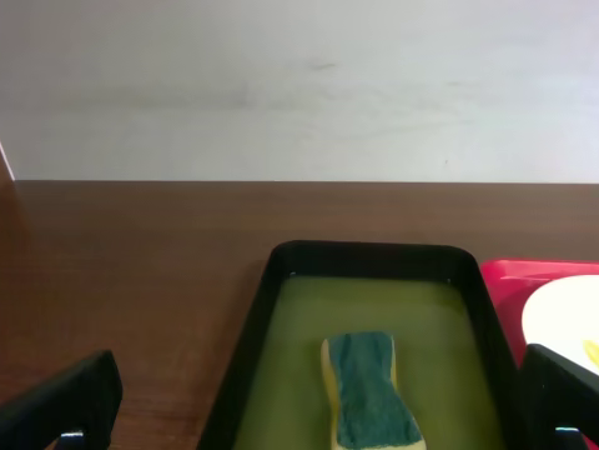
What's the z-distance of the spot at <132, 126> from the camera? 62.7 centimetres
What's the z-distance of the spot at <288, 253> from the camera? 39.4 centimetres
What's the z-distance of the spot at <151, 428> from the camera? 27.4 centimetres
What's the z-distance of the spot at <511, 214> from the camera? 50.6 centimetres
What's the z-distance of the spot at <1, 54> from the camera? 60.5 centimetres
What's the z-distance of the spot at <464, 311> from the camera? 34.9 centimetres
